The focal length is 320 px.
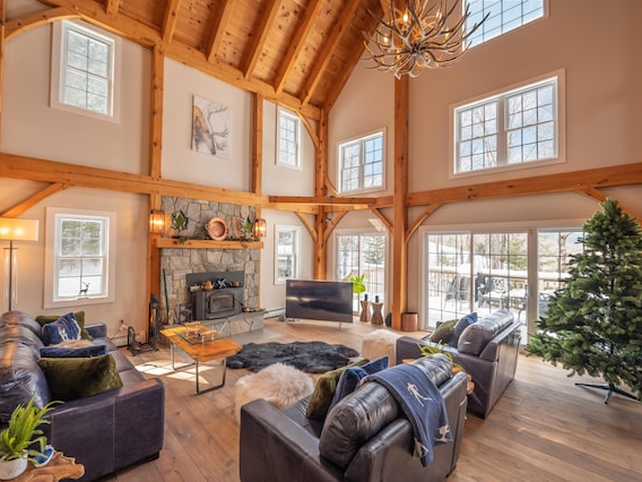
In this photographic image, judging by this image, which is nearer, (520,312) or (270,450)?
(270,450)

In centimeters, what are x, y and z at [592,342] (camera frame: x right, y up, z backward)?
(302, -113, -360)

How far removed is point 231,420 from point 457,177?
17.6 ft

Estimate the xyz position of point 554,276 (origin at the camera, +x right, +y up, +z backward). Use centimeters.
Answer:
(363, -55, -503)

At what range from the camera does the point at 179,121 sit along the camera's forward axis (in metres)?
5.98

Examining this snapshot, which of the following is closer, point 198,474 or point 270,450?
point 270,450

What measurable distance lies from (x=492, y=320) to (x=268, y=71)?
669 centimetres

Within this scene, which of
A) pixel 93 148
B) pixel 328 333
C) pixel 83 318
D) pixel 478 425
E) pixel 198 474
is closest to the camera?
pixel 198 474

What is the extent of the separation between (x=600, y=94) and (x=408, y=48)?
3355 millimetres

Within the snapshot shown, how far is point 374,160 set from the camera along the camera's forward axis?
24.5 feet

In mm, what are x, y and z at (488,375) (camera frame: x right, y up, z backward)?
(1642, -1311, -3162)

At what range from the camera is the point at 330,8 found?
6.86 metres

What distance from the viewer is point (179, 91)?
596 cm

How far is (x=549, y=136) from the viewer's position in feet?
16.9

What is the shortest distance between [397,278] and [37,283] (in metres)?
6.00

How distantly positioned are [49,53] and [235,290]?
4681 millimetres

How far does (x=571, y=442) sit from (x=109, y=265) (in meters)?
6.22

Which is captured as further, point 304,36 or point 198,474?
point 304,36

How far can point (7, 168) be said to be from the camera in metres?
4.28

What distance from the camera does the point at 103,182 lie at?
199 inches

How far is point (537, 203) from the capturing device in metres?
5.21

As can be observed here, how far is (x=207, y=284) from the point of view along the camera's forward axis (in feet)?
19.8

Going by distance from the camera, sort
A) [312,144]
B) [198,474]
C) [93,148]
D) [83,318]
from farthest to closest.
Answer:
[312,144] → [93,148] → [83,318] → [198,474]
